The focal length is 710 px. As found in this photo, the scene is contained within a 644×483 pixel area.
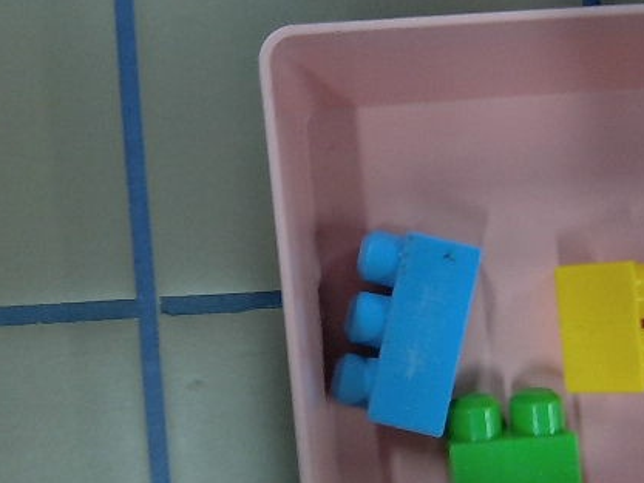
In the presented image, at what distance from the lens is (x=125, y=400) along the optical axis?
401mm

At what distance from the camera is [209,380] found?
39.9 centimetres

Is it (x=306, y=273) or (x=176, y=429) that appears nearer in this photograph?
(x=306, y=273)

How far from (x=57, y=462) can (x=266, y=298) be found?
14.6 cm

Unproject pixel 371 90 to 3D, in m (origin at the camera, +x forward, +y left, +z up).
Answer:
(0.359, -0.025, 0.076)

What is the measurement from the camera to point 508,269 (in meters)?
0.383

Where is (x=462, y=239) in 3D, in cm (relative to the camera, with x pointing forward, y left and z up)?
(38.4, -7.6, 0.1)

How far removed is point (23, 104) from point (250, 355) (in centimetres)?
18.2

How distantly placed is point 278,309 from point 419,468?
0.114 m

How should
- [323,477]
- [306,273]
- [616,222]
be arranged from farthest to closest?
[616,222], [306,273], [323,477]

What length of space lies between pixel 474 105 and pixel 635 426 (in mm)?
199

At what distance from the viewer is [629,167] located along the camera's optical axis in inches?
15.05

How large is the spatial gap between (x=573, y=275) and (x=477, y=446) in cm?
9.7

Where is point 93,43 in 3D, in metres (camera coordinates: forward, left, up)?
(0.400, 0.122, 0.106)

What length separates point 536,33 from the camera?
0.963 feet

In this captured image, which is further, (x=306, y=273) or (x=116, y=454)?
(x=116, y=454)

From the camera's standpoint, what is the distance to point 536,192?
1.261 ft

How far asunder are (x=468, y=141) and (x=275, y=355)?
0.159 metres

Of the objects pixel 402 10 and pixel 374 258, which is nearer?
pixel 374 258

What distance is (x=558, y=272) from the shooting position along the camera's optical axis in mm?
351

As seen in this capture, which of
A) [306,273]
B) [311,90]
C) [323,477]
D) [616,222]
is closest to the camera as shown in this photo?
[323,477]

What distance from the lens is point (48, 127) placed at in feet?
1.319

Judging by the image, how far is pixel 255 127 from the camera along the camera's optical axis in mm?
396
